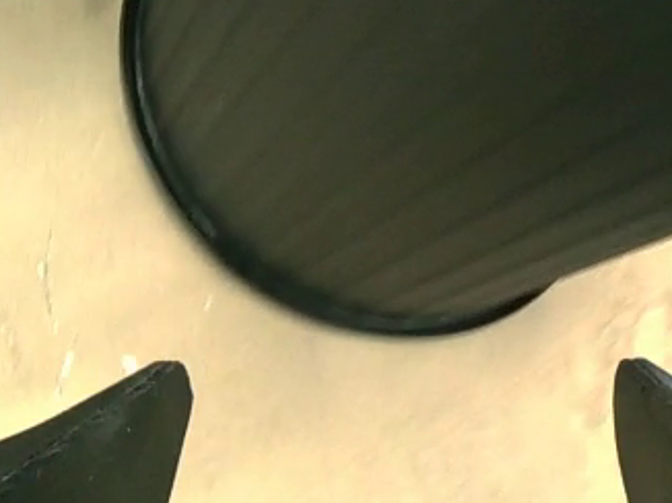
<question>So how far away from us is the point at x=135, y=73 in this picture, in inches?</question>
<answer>12.6</answer>
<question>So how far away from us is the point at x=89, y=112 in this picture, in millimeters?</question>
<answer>328</answer>
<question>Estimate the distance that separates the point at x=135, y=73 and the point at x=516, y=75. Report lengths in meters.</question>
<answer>0.193</answer>
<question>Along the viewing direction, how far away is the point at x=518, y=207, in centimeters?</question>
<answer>20.8</answer>
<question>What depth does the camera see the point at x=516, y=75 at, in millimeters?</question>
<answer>167</answer>
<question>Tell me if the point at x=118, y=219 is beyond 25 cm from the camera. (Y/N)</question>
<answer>Y</answer>
